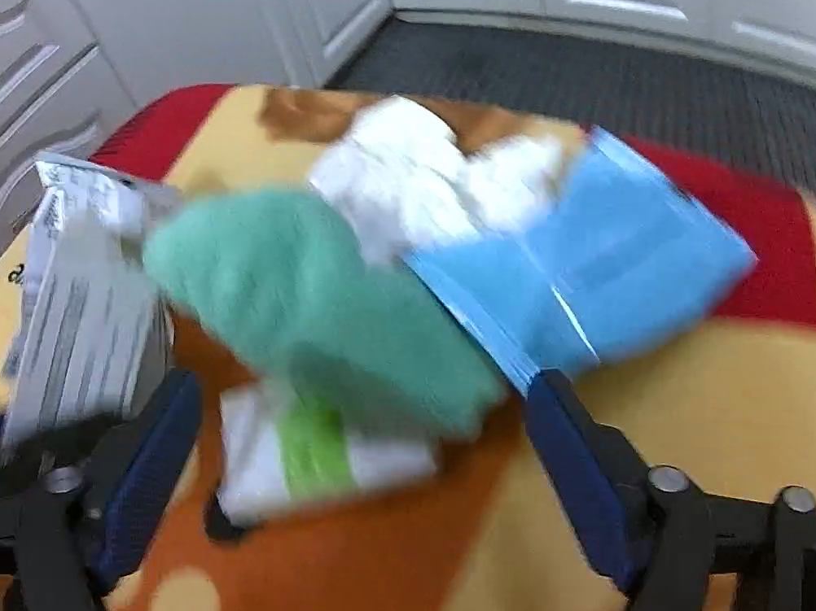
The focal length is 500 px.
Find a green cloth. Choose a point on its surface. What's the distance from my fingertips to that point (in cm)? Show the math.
Where the fingertips would meet: at (360, 383), depth ≈ 12.9 cm
Green cloth: at (268, 268), depth ≈ 15.5 cm
Forward = object depth − fingertip depth = 15.5 − 12.9 = 2.6 cm
Right of the fingertips ≈ -2.8 cm
Down from the fingertips ≈ -2.9 cm
Total distance = √(forward² + right² + down²) = √(2.6² + (-2.8)² + (-2.9)²) = 4.8 cm
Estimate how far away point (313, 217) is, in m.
0.160
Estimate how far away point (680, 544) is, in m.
0.053
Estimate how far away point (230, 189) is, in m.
0.294
